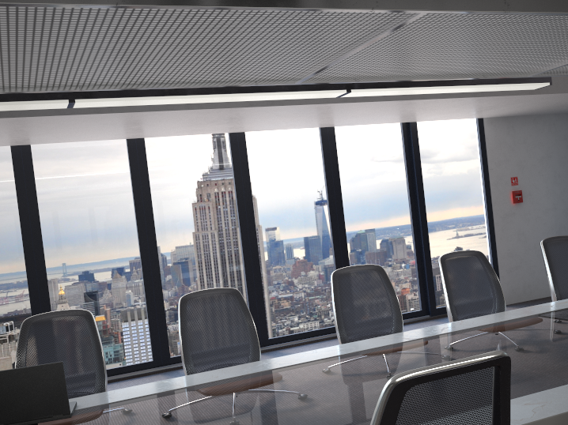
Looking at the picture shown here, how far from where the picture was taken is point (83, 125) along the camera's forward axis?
6.27m

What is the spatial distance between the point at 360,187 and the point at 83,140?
3336 millimetres

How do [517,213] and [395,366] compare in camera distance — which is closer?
[395,366]

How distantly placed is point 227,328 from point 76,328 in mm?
876

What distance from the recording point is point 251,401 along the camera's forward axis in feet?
10.6

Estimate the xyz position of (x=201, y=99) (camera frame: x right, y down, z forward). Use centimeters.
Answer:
(-58, -80, 504)

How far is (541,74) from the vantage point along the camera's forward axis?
449cm

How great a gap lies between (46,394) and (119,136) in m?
4.33

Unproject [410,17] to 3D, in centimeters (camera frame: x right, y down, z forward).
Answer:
(49, -76, 272)

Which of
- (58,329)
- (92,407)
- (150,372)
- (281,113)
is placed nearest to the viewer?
(92,407)

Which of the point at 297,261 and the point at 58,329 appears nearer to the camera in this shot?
the point at 58,329

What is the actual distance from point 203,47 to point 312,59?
652 mm

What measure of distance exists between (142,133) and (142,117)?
1.06 meters

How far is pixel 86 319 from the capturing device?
4163 mm

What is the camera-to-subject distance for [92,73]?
3231mm

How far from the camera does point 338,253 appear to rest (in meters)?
8.58

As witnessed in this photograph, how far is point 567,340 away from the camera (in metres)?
3.66

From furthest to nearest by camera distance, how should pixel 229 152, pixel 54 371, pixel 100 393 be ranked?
1. pixel 229 152
2. pixel 100 393
3. pixel 54 371

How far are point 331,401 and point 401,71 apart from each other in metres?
1.91

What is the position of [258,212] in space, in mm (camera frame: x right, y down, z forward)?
(-297, -3, 8253)

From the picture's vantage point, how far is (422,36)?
10.3 feet

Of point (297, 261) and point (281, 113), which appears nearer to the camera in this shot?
point (281, 113)

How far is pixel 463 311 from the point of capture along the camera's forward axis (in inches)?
193
